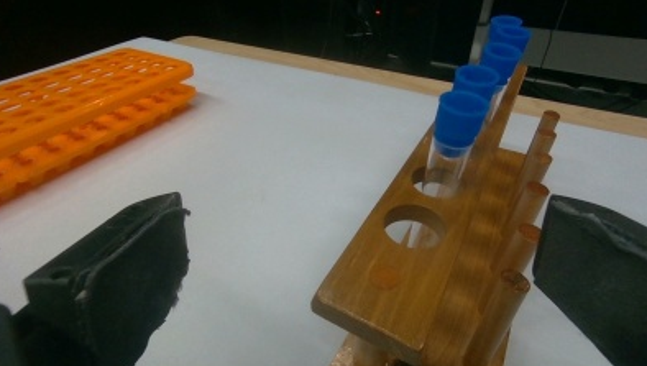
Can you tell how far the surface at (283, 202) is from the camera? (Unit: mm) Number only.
273
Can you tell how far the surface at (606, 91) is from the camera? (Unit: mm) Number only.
1758
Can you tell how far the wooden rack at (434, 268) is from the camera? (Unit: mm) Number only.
115
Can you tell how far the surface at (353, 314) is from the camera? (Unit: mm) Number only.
104
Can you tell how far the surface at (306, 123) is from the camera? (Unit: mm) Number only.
371
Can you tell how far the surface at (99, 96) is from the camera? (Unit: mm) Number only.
325
